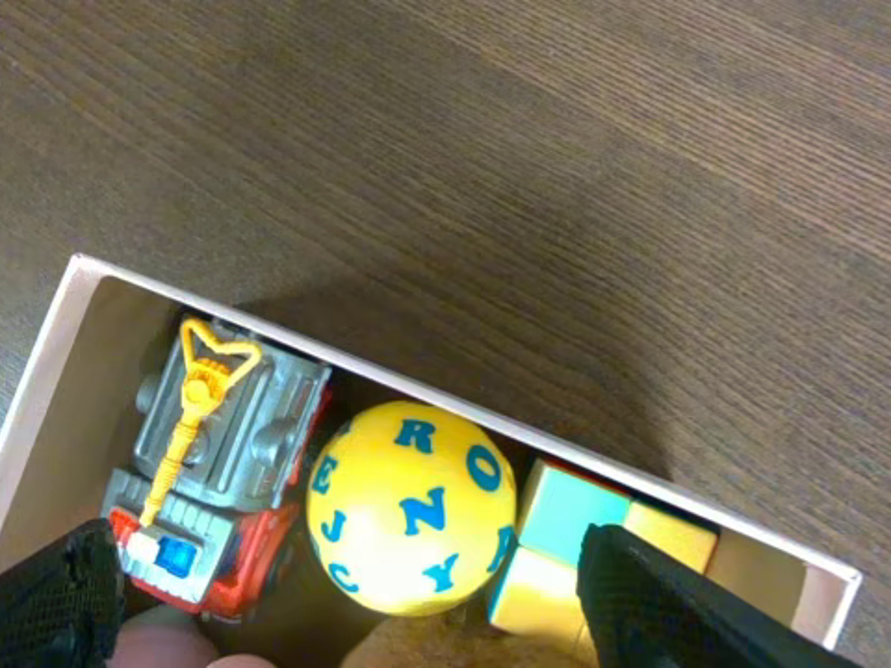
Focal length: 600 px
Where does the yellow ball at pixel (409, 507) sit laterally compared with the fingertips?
Looks like 14 mm to the right.
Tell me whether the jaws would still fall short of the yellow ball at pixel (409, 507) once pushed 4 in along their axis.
No.
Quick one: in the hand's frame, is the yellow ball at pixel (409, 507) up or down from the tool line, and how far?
It's 42 mm down.
